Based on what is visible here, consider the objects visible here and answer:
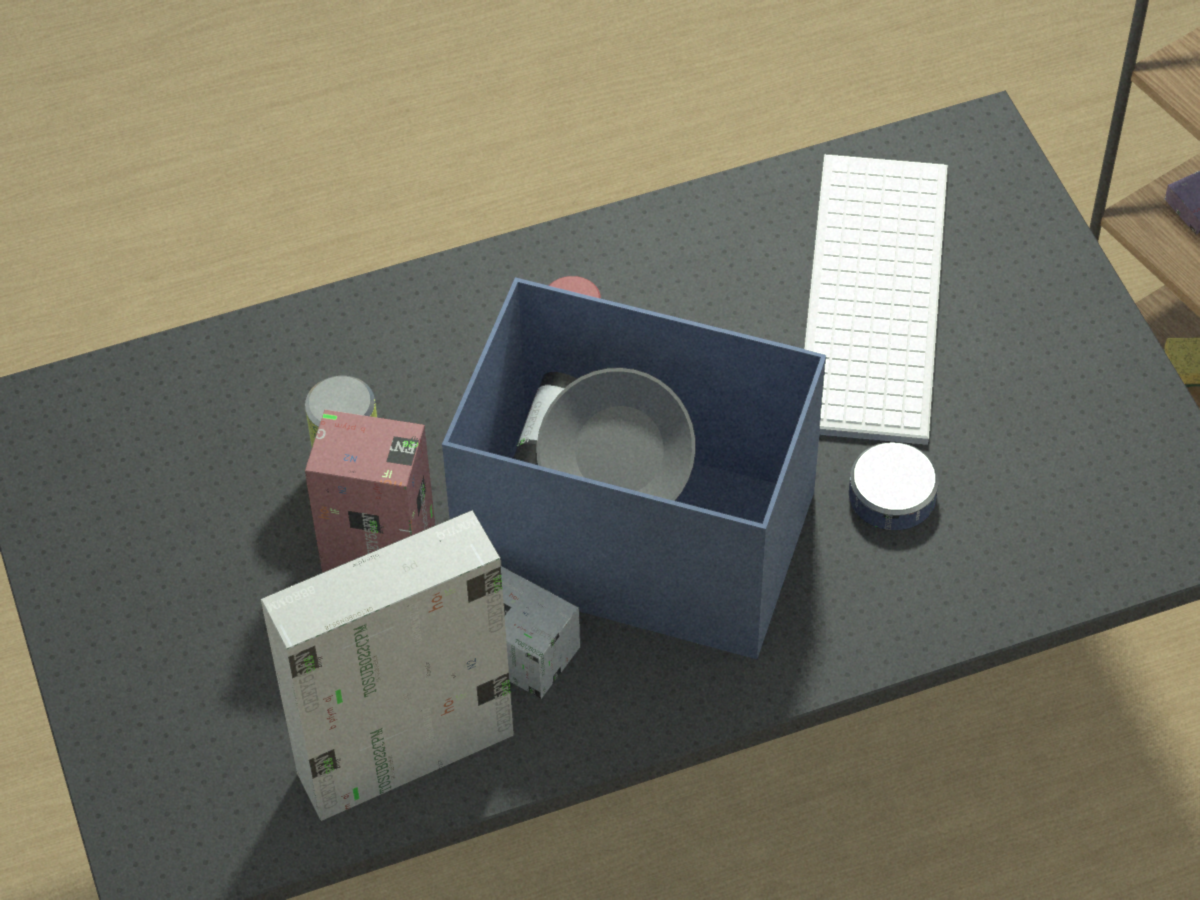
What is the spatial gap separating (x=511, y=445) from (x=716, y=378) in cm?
24.0

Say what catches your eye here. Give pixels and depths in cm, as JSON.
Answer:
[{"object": "box", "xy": [367, 485], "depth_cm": 250.8}, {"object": "can", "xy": [893, 486], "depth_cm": 266.0}]

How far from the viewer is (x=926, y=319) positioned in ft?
9.185

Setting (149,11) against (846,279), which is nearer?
(846,279)

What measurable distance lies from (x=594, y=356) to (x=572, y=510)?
0.669 feet

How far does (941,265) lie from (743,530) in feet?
1.831

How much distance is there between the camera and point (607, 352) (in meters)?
2.618

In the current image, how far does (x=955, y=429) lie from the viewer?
274.1 cm

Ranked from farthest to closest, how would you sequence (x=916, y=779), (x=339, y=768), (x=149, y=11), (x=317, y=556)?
(x=149, y=11)
(x=916, y=779)
(x=317, y=556)
(x=339, y=768)

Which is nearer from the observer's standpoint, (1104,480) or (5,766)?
(1104,480)

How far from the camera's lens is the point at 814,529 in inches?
105.28

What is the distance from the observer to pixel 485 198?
154.97 inches

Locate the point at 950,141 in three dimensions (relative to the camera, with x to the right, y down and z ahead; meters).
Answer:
(0.375, -0.330, 2.960)

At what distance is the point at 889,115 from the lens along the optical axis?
4018mm

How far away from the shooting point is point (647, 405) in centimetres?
256.1

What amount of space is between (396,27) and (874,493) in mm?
1719

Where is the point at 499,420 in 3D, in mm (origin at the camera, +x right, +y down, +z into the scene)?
(-96, -28, 2643)

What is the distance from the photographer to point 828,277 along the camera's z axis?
2832mm
